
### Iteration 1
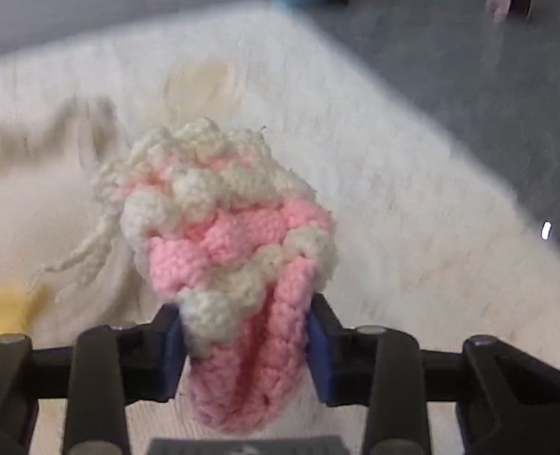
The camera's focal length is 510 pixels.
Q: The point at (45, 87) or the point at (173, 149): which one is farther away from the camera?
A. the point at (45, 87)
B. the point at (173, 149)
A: A. the point at (45, 87)
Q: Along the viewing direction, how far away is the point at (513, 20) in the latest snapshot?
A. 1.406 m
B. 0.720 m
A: A. 1.406 m
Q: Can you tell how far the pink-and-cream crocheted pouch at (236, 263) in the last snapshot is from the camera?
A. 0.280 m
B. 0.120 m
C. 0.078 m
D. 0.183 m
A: B. 0.120 m

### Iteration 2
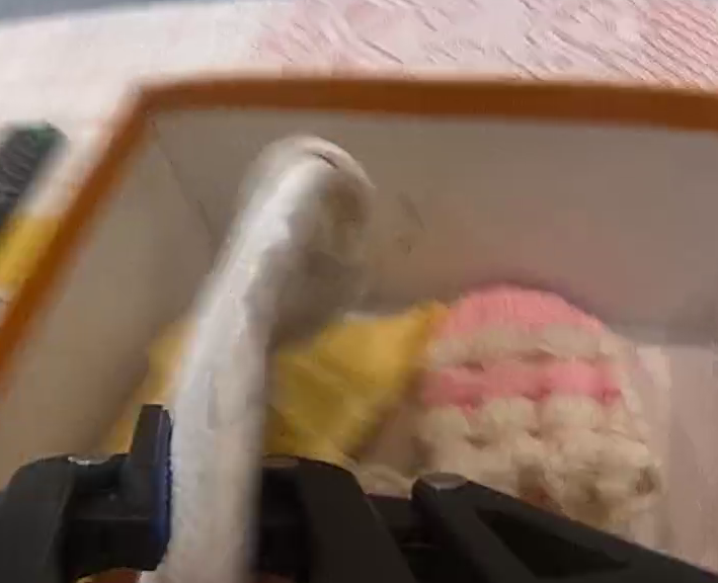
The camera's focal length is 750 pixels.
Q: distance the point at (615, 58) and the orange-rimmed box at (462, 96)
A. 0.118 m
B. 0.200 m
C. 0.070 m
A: B. 0.200 m
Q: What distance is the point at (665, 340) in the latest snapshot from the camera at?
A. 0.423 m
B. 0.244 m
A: B. 0.244 m
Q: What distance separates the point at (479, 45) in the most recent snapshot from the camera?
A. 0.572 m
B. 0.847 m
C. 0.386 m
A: C. 0.386 m
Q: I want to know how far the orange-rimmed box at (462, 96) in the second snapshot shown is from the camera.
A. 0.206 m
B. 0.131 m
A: A. 0.206 m
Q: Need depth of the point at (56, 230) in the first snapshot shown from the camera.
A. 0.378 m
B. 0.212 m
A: B. 0.212 m
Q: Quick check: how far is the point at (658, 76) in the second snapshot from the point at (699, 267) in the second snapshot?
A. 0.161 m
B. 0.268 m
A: A. 0.161 m
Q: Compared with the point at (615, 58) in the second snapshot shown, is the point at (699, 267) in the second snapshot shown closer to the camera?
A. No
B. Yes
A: B. Yes
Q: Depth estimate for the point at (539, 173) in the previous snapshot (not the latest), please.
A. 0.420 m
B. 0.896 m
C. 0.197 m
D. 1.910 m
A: B. 0.896 m
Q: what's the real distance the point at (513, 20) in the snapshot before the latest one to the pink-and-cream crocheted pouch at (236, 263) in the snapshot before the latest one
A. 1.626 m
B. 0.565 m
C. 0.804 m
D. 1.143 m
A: A. 1.626 m
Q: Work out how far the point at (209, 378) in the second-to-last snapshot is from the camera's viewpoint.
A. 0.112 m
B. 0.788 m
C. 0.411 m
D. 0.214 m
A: A. 0.112 m
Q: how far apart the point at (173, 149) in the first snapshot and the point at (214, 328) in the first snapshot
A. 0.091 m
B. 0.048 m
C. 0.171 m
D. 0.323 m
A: B. 0.048 m
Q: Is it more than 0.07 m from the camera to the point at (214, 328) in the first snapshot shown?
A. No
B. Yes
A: B. Yes
